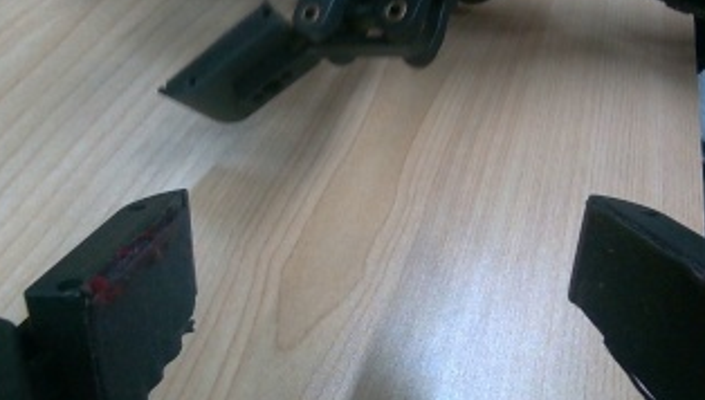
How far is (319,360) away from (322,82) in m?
0.11

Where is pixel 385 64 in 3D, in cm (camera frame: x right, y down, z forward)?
(1.3, -5.6, 20.3)

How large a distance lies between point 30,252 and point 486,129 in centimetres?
16.1

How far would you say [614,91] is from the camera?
225 mm

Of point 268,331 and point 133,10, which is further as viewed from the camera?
point 133,10

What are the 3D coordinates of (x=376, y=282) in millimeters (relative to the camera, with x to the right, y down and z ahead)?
(7, 25, 148)

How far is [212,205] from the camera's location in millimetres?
151

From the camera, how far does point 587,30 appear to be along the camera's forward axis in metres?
0.25

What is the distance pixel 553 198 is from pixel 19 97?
0.619ft

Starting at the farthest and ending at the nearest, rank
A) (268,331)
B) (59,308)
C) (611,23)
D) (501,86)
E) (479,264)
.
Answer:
(611,23), (501,86), (479,264), (268,331), (59,308)

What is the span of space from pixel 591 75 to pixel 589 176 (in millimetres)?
64

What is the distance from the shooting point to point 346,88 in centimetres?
19.0

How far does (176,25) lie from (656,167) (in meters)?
0.20

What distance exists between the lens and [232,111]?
0.14m

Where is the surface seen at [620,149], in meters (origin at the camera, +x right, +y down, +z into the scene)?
(0.111, -0.021, 0.204)

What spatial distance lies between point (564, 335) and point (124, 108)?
0.16 m

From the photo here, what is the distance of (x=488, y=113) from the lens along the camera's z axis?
0.20 m

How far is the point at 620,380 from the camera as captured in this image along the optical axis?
14.7 cm

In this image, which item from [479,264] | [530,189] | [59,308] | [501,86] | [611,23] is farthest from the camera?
[611,23]

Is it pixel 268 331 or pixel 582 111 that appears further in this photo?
pixel 582 111

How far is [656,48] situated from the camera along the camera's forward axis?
0.25 meters

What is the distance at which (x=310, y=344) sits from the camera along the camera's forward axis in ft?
0.44
